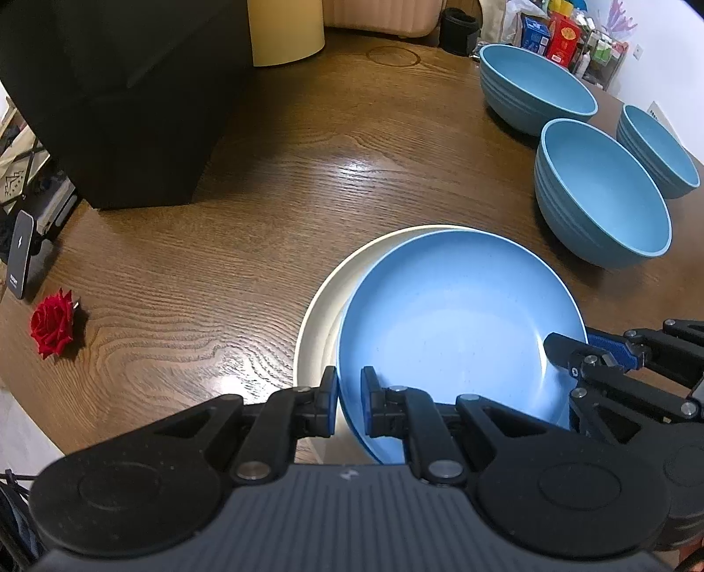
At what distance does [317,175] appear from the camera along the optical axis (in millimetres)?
278

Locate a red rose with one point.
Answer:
(51, 323)

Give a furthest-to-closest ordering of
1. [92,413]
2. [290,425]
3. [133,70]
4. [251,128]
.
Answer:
[251,128]
[92,413]
[133,70]
[290,425]

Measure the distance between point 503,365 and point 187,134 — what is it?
12.04 inches

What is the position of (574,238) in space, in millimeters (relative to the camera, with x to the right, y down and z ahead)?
(171, -42, 208)

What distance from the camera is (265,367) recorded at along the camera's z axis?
21.1 cm

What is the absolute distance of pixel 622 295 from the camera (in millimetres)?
234

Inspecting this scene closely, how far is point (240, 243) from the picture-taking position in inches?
9.82

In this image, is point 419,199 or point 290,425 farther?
point 419,199

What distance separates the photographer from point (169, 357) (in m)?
0.21

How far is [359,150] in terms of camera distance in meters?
0.29

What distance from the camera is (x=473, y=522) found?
1.69 inches

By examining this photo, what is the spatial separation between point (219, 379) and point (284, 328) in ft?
0.19

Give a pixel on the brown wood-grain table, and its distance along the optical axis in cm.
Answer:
[263, 211], 26.2 cm

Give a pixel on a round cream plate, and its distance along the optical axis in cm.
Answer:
[323, 303], 20.2 cm

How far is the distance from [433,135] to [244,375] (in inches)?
11.18

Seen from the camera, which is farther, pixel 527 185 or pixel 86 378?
pixel 527 185

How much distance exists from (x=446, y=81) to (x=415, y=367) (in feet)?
1.24

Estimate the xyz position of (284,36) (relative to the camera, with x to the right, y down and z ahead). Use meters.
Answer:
(-0.087, -0.338, 0.330)

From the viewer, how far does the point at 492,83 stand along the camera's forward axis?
10.56 inches
